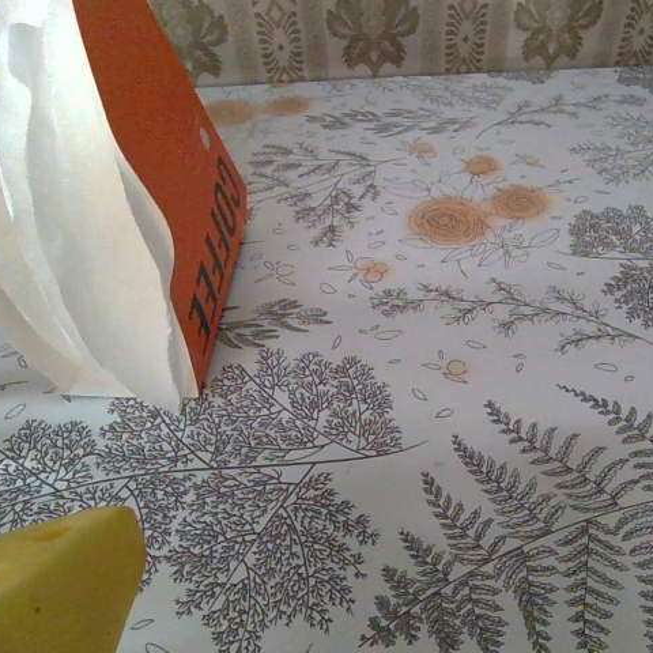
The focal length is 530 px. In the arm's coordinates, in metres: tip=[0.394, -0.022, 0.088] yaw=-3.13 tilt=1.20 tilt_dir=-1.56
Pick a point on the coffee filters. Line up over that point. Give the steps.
Coffee filters: pixel (42, 204)
Where the gripper would land: (408, 637)
Gap right in the image ≈ -0.103 m
Gap up in the image ≈ 0.093 m
Image right, in the arm's axes = (cos(yaw), sin(yaw)) = (cos(-3.13), sin(-3.13)) = (-1.000, -0.012)
Image up, in the arm's axes = (-sin(yaw), cos(yaw)) = (0.012, -1.000)
Move = gap right * image right + gap up * image up = -0.103 * (-1.000, -0.012) + 0.093 * (0.012, -1.000) = (0.104, -0.092) m
Target = tip + move = (0.394, -0.022) + (0.104, -0.092) = (0.498, -0.114) m
Length of the move = sqrt(0.104^2 + (-0.092)^2) = 0.139 m
Lined up to begin with (within 0.02 m)? 0.139 >= 0.02, so no
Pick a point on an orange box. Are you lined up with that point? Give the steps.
Orange box: pixel (165, 136)
Where the gripper would land: (408, 637)
Gap right in the image ≈ -0.082 m
Gap up in the image ≈ 0.140 m
Image right, in the arm's axes = (cos(yaw), sin(yaw)) = (cos(-3.13), sin(-3.13)) = (-1.000, -0.012)
Image up, in the arm's axes = (-sin(yaw), cos(yaw)) = (0.012, -1.000)
Move = gap right * image right + gap up * image up = -0.082 * (-1.000, -0.012) + 0.140 * (0.012, -1.000) = (0.084, -0.139) m
Target = tip + move = (0.394, -0.022) + (0.084, -0.139) = (0.478, -0.161) m
Length of the move = sqrt(0.084^2 + (-0.139)^2) = 0.162 m
Lined up (within 0.02 m)? 0.162 >= 0.02, so no
